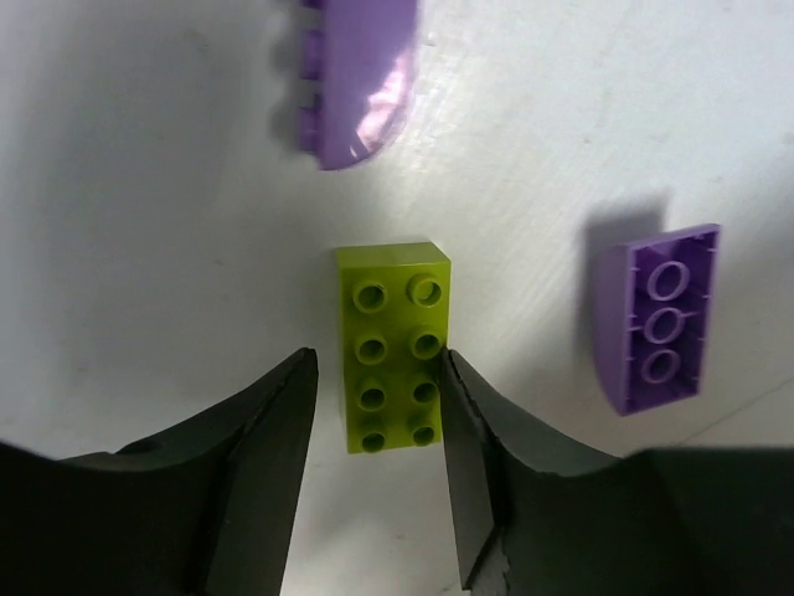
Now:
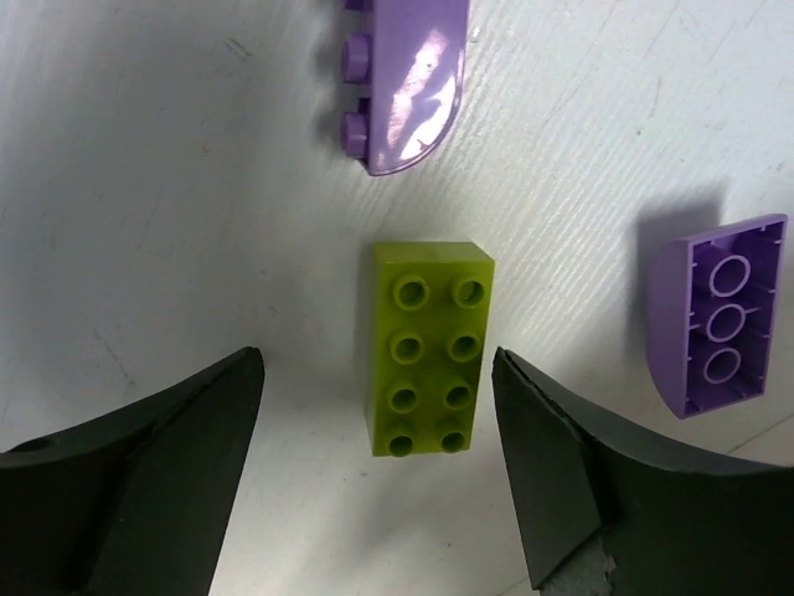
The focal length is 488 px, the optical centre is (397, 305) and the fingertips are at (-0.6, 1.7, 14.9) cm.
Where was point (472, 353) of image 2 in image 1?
[434, 350]
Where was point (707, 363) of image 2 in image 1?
[646, 363]
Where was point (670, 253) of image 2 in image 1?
[614, 258]
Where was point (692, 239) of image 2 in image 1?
[633, 244]
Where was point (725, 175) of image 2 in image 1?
[668, 185]
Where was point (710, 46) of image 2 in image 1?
[654, 62]
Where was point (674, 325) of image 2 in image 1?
[616, 327]
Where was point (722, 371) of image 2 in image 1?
[661, 372]
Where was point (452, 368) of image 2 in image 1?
[416, 365]
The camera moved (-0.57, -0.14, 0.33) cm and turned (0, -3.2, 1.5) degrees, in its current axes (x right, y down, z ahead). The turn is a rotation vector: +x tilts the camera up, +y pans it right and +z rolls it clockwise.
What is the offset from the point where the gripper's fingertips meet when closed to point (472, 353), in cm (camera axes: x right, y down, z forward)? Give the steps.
In image 1: (434, 350)
Lens distortion: small
Without the rotation = (434, 350) rotated by (0, 3.2, -1.5) degrees = (463, 349)
Disparity in x = 463 - 472 = -9 px, too small to triangulate
Estimated depth: about 13.7 cm
Right of the camera = (x - centre x) * depth / focal length = (472 - 397) * 13.7 / 488 = 2.1 cm
Down from the camera = (y - centre y) * depth / focal length = (353 - 305) * 13.7 / 488 = 1.3 cm
Offset = (right, down, depth) - fingertips = (2.1, 1.3, 13.7) - (-0.6, 1.7, 14.9) = (2.7, -0.4, -1.2) cm
Between the fingers? maybe
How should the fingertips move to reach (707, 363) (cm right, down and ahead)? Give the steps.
In image 1: (646, 363)
Lens distortion: small
Without the rotation = (646, 363) rotated by (0, 3.2, -1.5) degrees = (683, 358)
Disparity in x = 683 - 707 = -24 px
Pixels from centre = 683 - 397 = 286 px
Depth = (focal length * move right - pixels from centre * move ahead) / disparity = (488 * (-0.57) - 286 * 0.33) / (-24) = (-278.16 - 94.38) / (-24) = -372.54 / (-24) = 15.5 cm
Right of the camera: about 10.0 cm
Down from the camera: about 1.9 cm
Offset = (right, down, depth) - fingertips = (10.0, 1.9, 15.5) - (-0.6, 1.7, 14.9) = (10.6, 0.2, 0.6) cm
Between the fingers? no
